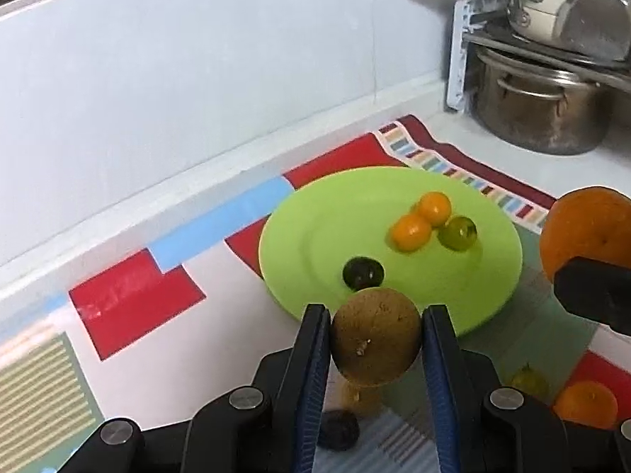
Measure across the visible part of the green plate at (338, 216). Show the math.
Physical size ≈ 22.2 cm
Edge pixels: (263, 232), (522, 261)
Size in pixels = √((522 - 263)² + (261 - 232)²) = 261 px
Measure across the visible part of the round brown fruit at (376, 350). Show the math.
Physical size ≈ 2.8 cm
Edge pixels: (376, 287), (376, 386)
Size in pixels = 386 - 287 = 99 px
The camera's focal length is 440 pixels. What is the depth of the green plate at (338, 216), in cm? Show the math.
Distance from the camera = focal length · physical size / size in pixels = 440 · 22.2 / 261 = 37.4 cm
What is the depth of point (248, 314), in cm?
32.3
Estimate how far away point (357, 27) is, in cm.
45.6
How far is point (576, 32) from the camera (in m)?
0.44
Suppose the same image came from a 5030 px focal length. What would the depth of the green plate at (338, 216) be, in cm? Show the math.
Distance from the camera = focal length · physical size / size in pixels = 5030 · 22.2 / 261 = 427.8 cm
